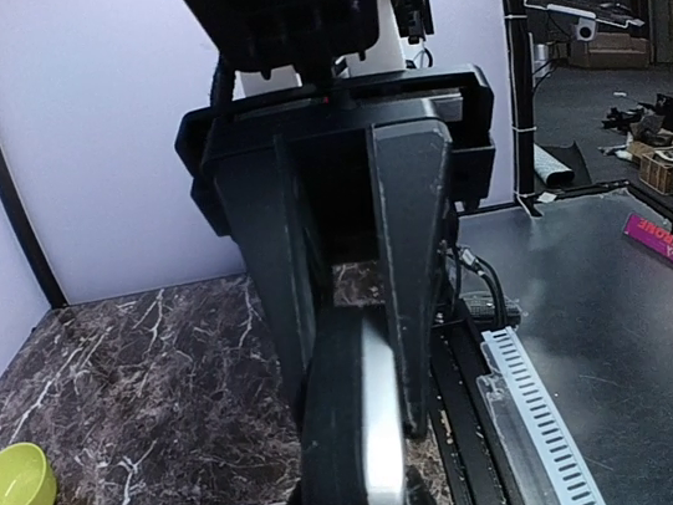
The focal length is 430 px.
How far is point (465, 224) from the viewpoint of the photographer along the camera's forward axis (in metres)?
0.741

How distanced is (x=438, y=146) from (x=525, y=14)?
66.7 centimetres

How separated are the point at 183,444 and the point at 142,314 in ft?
1.075

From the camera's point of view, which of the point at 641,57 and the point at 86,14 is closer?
the point at 86,14

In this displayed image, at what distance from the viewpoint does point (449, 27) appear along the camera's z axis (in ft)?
2.049

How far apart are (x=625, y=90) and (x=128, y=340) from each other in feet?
19.525

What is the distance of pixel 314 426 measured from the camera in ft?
0.233

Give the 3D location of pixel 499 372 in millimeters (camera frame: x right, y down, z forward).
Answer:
(177, 130, 429)

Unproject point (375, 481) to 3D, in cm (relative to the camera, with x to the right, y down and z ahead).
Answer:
(0.6, 3.7, 6.2)

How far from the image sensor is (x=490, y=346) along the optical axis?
470 mm

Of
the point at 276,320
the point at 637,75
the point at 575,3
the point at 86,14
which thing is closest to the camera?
the point at 276,320

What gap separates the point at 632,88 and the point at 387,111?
243.97 inches

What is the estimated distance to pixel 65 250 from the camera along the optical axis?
79.0 centimetres

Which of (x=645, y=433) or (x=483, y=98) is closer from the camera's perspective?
(x=483, y=98)

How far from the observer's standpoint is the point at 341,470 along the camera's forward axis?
2.50 inches

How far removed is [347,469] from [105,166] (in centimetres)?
80.6

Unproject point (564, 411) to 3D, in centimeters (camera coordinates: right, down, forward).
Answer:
(22.7, 15.9, 36.5)

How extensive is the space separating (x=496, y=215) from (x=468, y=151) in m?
0.665

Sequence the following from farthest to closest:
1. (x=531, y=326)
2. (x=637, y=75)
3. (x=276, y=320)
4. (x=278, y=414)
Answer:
1. (x=637, y=75)
2. (x=531, y=326)
3. (x=278, y=414)
4. (x=276, y=320)

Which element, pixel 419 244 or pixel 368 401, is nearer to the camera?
pixel 368 401

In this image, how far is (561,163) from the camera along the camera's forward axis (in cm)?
286.2

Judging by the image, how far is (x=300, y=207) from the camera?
11.4 centimetres

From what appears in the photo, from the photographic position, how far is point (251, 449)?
0.408 meters
